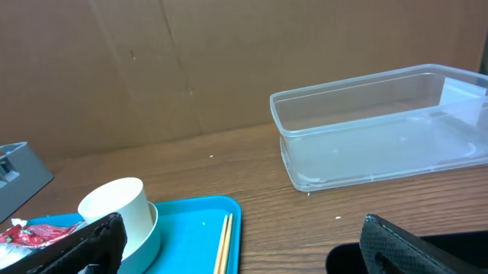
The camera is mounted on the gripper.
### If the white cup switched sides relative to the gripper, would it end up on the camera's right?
Yes

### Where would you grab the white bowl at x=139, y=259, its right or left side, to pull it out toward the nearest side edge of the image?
Left

